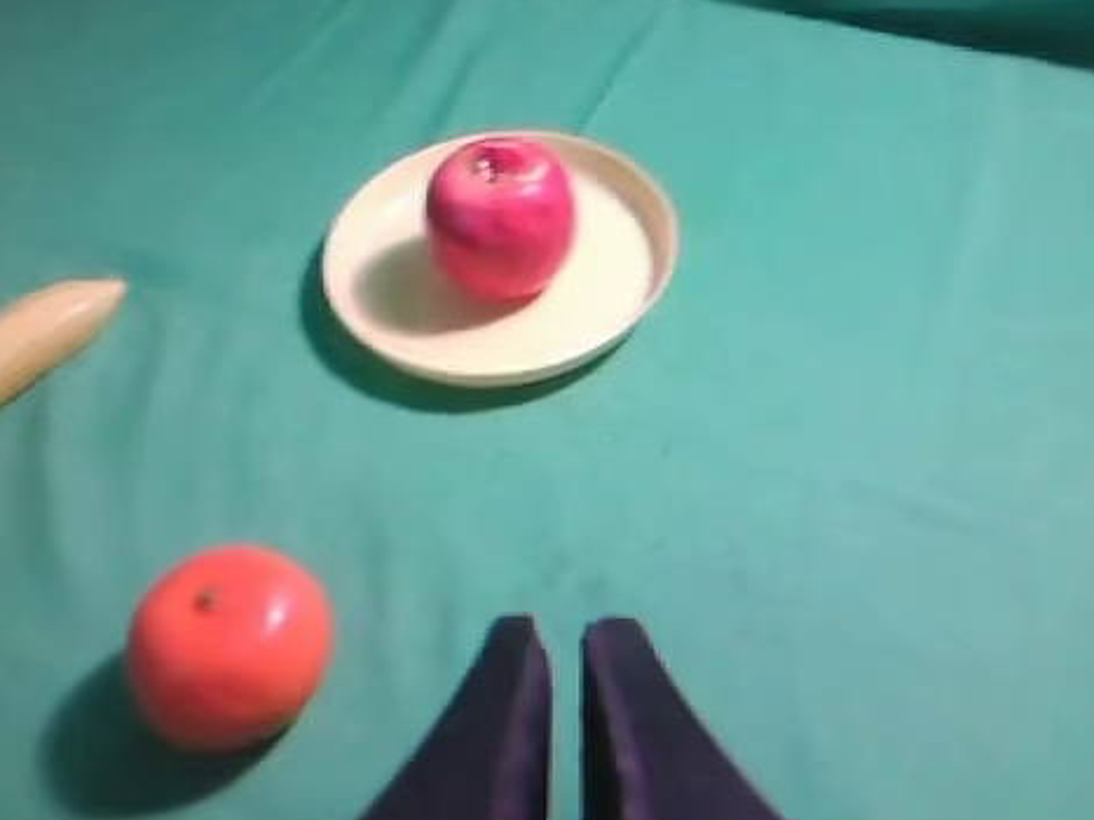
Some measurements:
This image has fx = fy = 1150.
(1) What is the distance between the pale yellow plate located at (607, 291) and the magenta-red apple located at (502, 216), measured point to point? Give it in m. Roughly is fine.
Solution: 0.09 m
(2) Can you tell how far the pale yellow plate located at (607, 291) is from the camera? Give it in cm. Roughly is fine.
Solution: 61 cm
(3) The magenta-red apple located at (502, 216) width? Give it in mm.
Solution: 76 mm
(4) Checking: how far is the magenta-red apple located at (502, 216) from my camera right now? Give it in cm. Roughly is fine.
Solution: 55 cm
